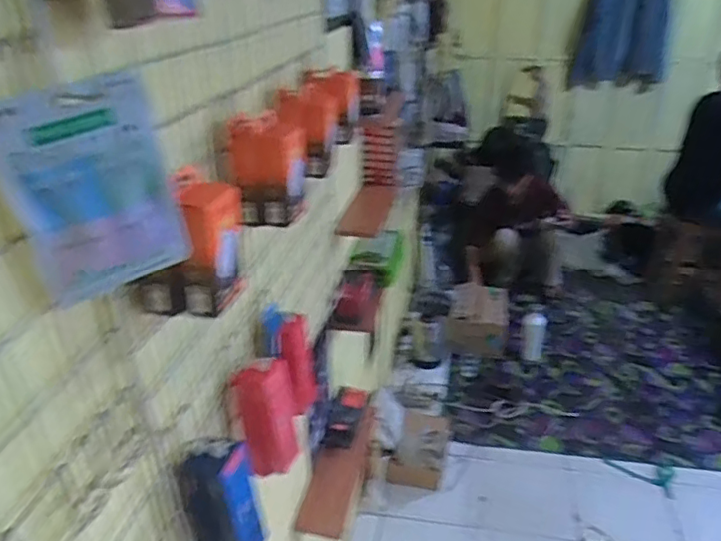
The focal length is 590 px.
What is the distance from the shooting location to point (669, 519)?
70.28 inches

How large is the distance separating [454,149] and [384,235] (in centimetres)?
133.3

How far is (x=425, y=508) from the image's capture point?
182.0cm

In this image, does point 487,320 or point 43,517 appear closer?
point 43,517

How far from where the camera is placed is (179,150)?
0.61 metres

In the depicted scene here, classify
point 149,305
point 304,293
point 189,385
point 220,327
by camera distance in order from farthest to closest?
point 304,293 → point 220,327 → point 189,385 → point 149,305

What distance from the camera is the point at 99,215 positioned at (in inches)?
16.17

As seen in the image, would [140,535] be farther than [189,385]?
No

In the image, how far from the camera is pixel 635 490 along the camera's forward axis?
1.88 meters

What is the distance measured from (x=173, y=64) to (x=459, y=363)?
6.837ft

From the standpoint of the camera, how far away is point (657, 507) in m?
1.82

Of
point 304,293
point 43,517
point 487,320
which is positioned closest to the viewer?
point 43,517

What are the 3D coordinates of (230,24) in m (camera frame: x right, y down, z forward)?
(-0.141, -0.268, 0.649)

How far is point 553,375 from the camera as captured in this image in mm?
2455

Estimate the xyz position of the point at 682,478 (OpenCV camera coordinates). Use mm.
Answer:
(1072, 692, 1925)

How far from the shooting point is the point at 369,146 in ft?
4.84

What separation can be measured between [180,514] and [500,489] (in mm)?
1480

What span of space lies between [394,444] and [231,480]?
133.1cm

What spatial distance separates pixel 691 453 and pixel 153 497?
2036 millimetres

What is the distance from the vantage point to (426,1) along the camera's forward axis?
1.85 m

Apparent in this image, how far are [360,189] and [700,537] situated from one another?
1441 mm

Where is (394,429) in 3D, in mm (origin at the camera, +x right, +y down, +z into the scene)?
(110, 511, 1892)

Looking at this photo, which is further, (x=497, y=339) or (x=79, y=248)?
(x=497, y=339)
